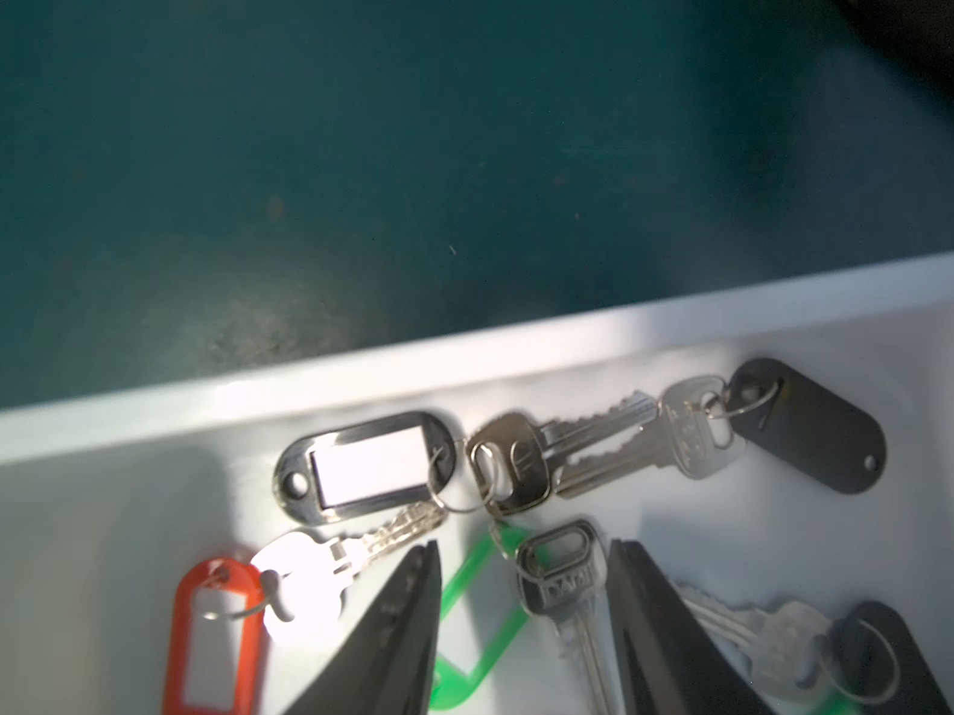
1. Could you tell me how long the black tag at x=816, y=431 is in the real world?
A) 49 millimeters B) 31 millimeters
A)
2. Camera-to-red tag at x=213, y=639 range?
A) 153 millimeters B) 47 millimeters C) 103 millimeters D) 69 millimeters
C)
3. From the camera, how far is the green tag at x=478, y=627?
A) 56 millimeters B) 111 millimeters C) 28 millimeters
B)
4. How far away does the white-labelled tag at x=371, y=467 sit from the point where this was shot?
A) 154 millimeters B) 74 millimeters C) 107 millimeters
C)
